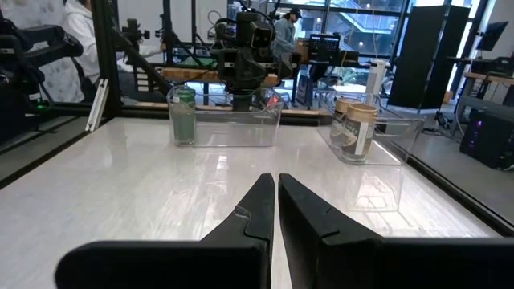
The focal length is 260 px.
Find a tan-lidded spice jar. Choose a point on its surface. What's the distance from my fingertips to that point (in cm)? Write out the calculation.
Where the fingertips would meet: at (279, 189), depth ≈ 10.9 cm
Tan-lidded spice jar: at (363, 112), depth ≈ 51.1 cm
Ahead = object depth − fingertip depth = 51.1 − 10.9 = 40.2 cm
Right of the fingertips ≈ 20.4 cm
Down from the fingertips ≈ -8.1 cm
Straight-line distance = √(ahead² + right² + down²) = √(40.2² + 20.4² + (-8.1)²) = 45.8 cm
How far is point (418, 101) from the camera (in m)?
3.800
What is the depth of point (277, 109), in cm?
58.6
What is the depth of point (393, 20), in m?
3.707
